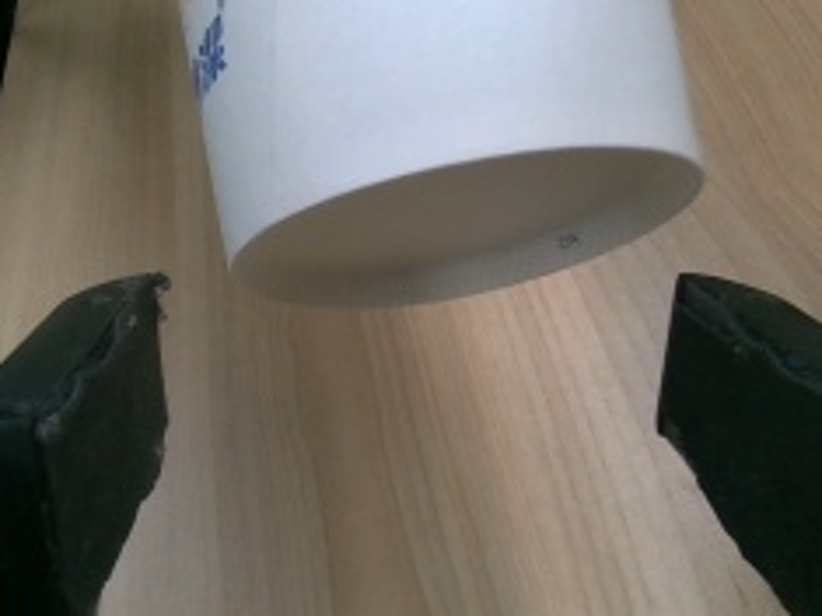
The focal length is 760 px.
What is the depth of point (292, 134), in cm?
7.4
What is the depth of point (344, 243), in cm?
8.7
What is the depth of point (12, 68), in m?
0.346
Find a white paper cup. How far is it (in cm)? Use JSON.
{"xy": [438, 68], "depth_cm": 7.0}
